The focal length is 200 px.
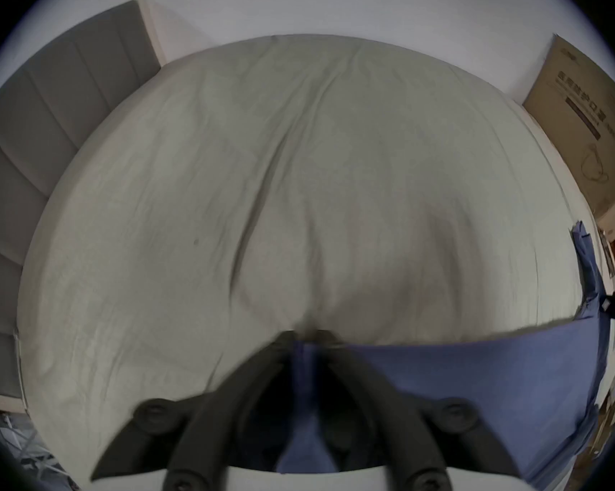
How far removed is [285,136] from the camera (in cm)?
16.9

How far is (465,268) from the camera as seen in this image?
118 mm

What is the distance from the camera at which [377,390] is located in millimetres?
55

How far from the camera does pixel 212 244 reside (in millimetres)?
127

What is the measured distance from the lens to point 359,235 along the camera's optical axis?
129 mm

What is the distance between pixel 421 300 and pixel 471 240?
71 mm

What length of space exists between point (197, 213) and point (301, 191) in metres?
0.08

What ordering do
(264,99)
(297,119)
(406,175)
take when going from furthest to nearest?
(264,99)
(297,119)
(406,175)

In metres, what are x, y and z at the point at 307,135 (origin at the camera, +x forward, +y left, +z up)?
(0.169, 0.000, 0.100)

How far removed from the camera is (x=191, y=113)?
0.664ft

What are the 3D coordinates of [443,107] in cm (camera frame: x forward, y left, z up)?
(21.2, -20.2, 20.5)

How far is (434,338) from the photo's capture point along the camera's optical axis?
0.333 ft

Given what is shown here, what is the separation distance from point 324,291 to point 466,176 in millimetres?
179

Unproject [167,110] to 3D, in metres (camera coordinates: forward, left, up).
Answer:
(0.217, 0.210, 0.206)

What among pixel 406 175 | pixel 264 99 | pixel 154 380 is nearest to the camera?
pixel 154 380

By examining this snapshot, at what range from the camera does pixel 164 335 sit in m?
0.10

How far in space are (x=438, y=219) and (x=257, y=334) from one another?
14.8 cm

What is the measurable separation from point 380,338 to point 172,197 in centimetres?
18.7

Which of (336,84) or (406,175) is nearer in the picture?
(406,175)

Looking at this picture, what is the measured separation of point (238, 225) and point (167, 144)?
15.7cm

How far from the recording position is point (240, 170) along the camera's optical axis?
0.502ft

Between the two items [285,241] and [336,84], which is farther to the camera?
[336,84]
